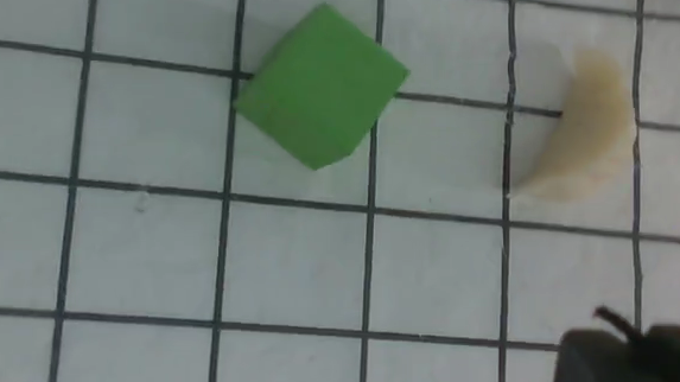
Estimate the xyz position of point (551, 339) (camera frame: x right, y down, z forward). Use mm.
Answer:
(68, 49, 366)

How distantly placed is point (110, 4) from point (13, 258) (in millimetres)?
85

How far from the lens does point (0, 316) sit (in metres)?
0.307

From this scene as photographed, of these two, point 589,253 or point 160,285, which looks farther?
point 589,253

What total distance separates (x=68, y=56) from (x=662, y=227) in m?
0.210

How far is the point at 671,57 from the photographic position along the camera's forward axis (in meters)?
0.397

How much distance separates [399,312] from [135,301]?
8.5 centimetres

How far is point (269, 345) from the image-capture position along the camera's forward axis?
0.333 m

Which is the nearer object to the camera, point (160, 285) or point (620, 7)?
point (160, 285)

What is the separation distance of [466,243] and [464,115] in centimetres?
4.3

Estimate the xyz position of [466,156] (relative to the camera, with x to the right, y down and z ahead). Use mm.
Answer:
(42, -12, 364)

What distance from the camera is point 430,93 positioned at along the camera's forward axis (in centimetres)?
36.3

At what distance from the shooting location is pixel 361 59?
1.034ft

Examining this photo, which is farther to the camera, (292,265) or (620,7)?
(620,7)

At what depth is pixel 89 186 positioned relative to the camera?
321 mm

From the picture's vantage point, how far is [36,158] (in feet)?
1.036

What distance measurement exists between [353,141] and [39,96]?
0.316 feet

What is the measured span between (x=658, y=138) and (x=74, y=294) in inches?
8.26

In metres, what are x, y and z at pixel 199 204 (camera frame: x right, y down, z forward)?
(-0.043, 0.004, 0.331)

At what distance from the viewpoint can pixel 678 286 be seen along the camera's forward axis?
0.384 m

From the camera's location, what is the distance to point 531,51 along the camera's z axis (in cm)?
37.8
